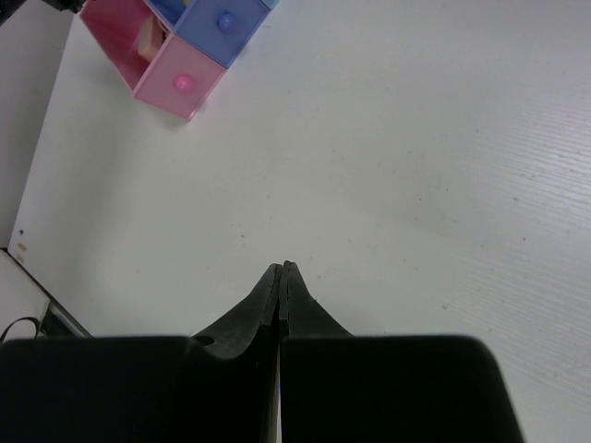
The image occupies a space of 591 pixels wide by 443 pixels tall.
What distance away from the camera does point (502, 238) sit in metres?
0.25

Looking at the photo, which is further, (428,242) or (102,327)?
(102,327)

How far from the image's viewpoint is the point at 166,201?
1.395ft

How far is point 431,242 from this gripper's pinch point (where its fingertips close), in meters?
0.16

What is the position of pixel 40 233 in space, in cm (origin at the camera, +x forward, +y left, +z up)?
(56.7, 40.4, -1.6)

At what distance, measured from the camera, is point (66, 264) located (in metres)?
0.52

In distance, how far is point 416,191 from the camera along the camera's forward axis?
0.928 feet

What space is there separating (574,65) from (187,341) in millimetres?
304

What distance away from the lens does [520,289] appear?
24.2 centimetres

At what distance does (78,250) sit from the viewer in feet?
1.67

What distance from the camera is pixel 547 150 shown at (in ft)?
0.79

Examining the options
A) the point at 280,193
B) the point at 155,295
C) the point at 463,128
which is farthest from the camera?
the point at 155,295

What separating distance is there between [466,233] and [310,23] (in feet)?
0.79

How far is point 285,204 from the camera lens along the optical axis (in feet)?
1.12

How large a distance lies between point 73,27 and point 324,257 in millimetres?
571

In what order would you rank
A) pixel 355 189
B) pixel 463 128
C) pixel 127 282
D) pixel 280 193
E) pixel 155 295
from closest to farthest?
1. pixel 463 128
2. pixel 355 189
3. pixel 280 193
4. pixel 155 295
5. pixel 127 282

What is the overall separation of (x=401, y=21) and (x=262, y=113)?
0.489 feet

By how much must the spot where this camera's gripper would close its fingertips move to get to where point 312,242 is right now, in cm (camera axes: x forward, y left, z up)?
(17.5, -1.9, 0.3)

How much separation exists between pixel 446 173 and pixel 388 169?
0.04 meters

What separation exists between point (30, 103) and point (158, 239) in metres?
0.41

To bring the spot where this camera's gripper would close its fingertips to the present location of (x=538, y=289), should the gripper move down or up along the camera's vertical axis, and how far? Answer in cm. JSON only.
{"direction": "down", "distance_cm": 2.4}

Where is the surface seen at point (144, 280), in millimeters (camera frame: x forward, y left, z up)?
(433, 182, -67)

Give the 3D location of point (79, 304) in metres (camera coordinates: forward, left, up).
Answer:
(0.494, 0.297, -0.109)

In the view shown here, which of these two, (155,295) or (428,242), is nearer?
(428,242)

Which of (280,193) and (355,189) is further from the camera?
(280,193)

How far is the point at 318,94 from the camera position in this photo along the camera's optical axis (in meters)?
0.34

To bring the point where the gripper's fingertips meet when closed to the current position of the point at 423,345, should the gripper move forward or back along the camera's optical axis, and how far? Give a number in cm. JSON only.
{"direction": "back", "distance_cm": 11.6}
